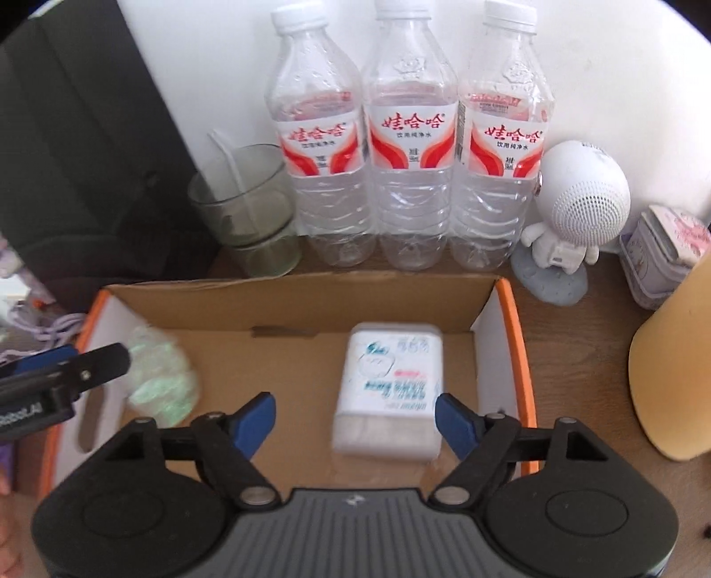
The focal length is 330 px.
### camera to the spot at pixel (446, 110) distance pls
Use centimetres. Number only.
16

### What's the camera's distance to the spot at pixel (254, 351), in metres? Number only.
0.26

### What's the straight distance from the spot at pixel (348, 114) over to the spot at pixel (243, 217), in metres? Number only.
0.11

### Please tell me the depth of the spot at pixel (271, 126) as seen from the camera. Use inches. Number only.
9

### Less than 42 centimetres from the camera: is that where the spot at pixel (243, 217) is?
yes

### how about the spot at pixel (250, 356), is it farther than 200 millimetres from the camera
yes

